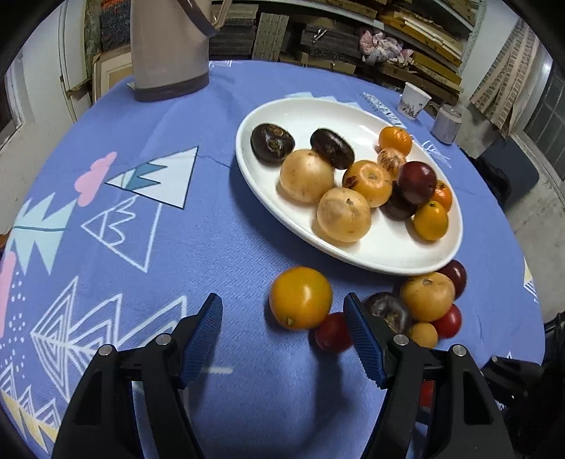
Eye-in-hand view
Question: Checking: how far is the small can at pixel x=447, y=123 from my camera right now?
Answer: approx. 34.0 cm

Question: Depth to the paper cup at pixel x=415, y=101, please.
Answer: approx. 36.3 cm

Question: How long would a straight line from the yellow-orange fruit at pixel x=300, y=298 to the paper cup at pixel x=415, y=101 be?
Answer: approx. 53.1 cm

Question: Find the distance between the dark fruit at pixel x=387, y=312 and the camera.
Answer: approx. 12.8 cm

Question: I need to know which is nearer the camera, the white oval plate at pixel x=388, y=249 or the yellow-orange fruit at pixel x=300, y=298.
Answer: the yellow-orange fruit

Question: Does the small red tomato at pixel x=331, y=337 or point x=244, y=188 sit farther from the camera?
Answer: point x=244, y=188

